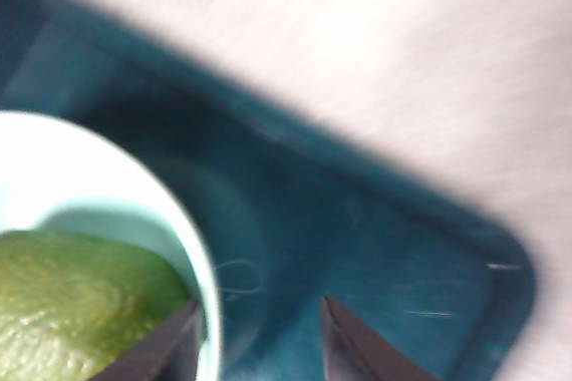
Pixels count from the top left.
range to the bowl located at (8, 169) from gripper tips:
10 centimetres.
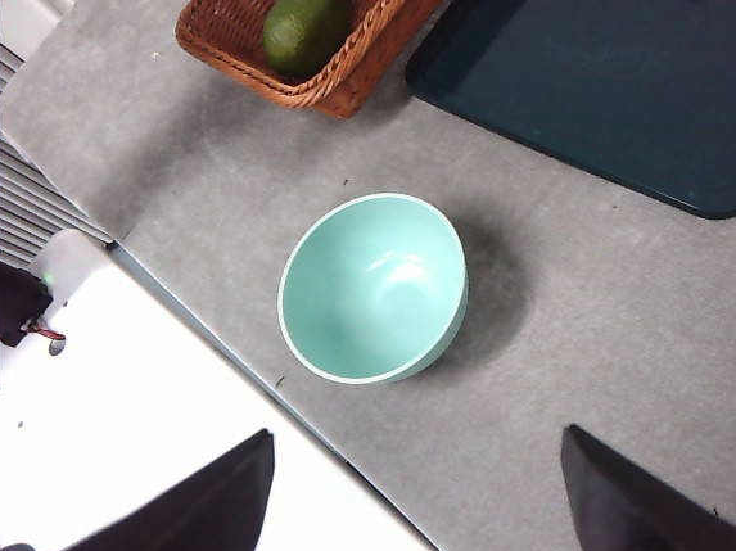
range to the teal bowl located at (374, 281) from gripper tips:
28 centimetres.
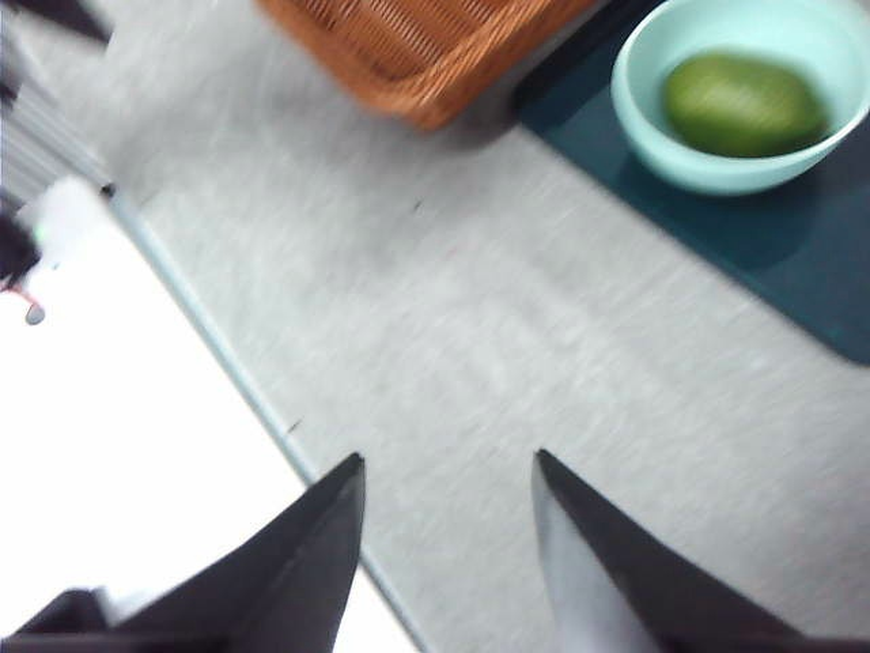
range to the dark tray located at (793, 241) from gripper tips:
28 centimetres.
